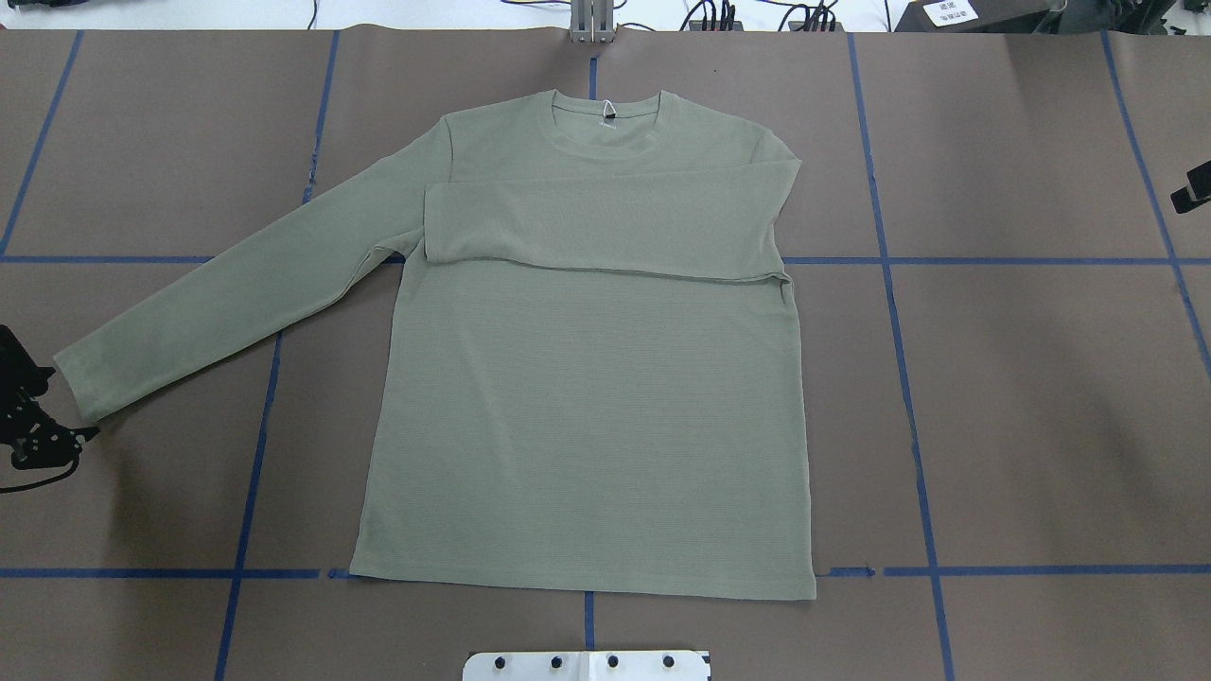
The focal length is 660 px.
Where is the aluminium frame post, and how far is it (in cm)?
(591, 22), 98.9 cm
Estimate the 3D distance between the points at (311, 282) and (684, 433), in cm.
53.0
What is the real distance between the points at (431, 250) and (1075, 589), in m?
0.882
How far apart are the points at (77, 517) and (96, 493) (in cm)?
3.2
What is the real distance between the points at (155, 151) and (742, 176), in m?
0.840
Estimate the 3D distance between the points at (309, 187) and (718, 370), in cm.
62.4
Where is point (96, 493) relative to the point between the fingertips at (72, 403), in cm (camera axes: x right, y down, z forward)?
3.4, 10.6, -0.7
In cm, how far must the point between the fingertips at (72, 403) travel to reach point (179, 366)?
11.9
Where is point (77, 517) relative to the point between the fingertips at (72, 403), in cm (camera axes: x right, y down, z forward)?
2.8, 13.0, -2.8
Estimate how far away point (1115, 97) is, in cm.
101.2
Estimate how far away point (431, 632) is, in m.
0.736
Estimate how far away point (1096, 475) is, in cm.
80.1
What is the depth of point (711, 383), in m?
0.837
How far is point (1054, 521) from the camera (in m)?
0.788
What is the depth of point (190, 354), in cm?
84.1
